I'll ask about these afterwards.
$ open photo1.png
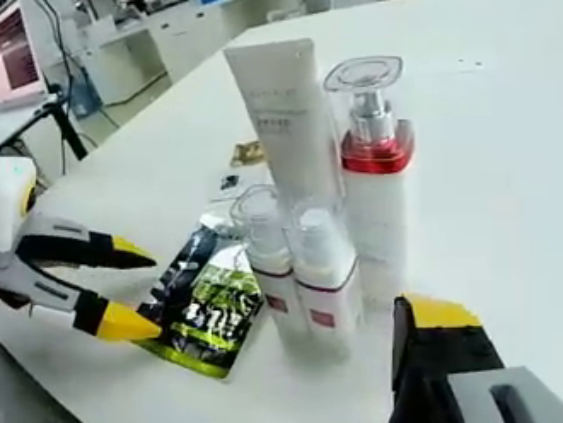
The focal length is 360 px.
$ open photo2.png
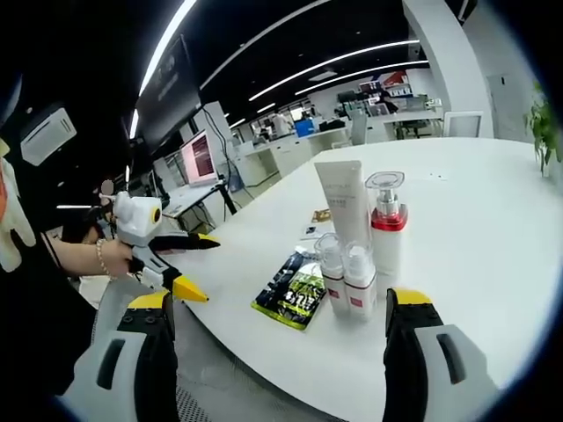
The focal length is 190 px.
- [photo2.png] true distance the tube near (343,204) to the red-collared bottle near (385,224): 53 mm
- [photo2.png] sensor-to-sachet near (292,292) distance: 287 mm
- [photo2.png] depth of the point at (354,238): 206 mm
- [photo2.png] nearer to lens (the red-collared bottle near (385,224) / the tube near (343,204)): the red-collared bottle
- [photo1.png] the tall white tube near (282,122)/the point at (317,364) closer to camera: the tall white tube near (282,122)
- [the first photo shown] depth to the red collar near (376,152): 180 mm
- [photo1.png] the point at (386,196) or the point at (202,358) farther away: the point at (202,358)
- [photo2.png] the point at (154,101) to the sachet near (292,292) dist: 985 mm
